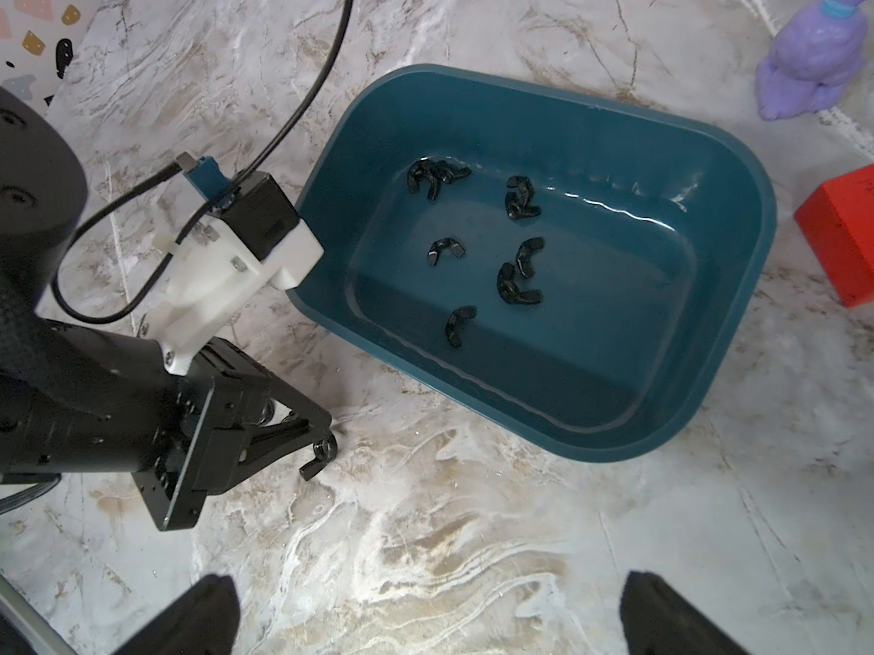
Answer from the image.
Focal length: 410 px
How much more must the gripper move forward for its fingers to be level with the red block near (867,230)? Along the gripper's pointing direction, the red block near (867,230) lies ahead of the fingertips by 5.6 inches.
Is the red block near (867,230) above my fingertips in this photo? Yes.
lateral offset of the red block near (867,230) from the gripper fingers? Seen from the wrist camera, the red block near (867,230) is offset from the fingertips by 8.2 inches right.
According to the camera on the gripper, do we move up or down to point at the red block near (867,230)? To line up on the red block near (867,230), the camera view shows the gripper should go up.
